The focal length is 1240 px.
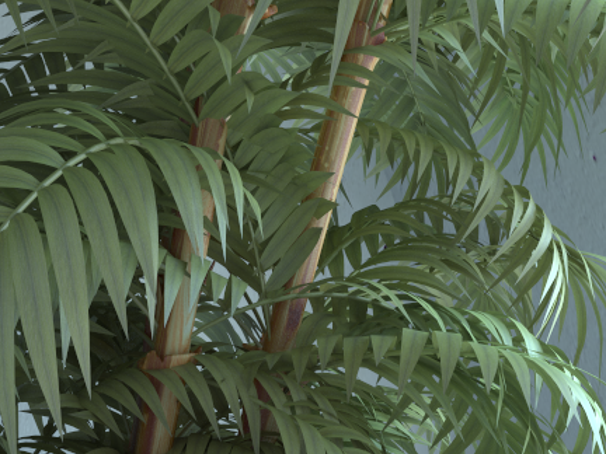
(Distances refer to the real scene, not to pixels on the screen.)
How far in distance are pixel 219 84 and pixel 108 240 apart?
222 mm

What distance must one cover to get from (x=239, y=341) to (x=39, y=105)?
20.9 inches

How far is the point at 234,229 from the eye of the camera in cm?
90

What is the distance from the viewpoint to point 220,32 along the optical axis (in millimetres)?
796

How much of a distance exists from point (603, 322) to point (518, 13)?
146 cm

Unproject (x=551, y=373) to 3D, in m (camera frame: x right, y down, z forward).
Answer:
(0.15, 0.09, 0.73)

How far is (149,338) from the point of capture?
0.91 metres

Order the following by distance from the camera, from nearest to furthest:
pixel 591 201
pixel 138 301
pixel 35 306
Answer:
pixel 35 306
pixel 138 301
pixel 591 201

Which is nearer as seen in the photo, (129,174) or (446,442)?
(129,174)

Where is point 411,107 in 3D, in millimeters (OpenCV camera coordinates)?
(102, -112, 1164)

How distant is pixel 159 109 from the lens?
2.81 ft

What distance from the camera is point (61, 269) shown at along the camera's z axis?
0.62 metres

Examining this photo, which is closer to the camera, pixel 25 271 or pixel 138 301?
pixel 25 271

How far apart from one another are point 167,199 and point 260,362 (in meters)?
0.13

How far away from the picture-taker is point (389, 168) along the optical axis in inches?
92.0

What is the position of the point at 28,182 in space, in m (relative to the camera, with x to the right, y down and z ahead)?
(-0.14, -0.02, 0.66)

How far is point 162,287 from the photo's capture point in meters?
0.92

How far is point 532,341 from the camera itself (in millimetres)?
877

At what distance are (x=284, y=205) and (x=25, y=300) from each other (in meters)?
0.30

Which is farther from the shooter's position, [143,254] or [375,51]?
[375,51]

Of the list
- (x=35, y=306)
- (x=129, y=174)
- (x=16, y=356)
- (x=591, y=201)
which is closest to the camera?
(x=35, y=306)

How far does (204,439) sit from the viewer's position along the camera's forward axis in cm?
86

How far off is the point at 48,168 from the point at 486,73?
42cm
